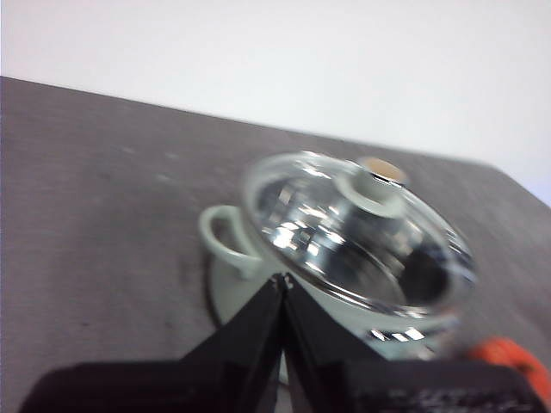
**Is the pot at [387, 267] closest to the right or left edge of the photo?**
right

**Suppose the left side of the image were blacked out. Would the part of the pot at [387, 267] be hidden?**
no

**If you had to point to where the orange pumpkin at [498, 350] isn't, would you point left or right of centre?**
left

